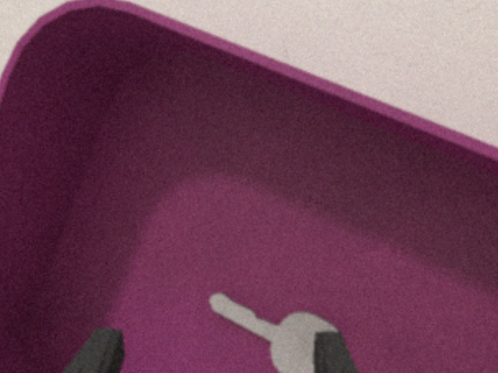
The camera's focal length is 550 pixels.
Compute the depth of pixel (x=321, y=303) in camera coordinates.
[A] 20cm
[B] 10cm
[A] 20cm
Estimate how far from the lens the key @ (x=283, y=336) is.
[A] 12cm
[B] 20cm
[C] 7cm
[D] 34cm
[B] 20cm
What is the direct line distance between the key @ (x=283, y=336) and the bin @ (x=446, y=293)?
[A] 1cm
[B] 3cm
[C] 6cm
[C] 6cm
Depth reading at the bin @ (x=446, y=293)?
[A] 7cm
[B] 12cm
[C] 19cm
[C] 19cm
Pixel (x=19, y=337): less than 9.8cm from camera?
[A] Yes
[B] No
[B] No
Compute the depth of pixel (x=436, y=245) in camera coordinates.
[A] 9cm
[B] 19cm
[C] 4cm
[D] 41cm
[B] 19cm
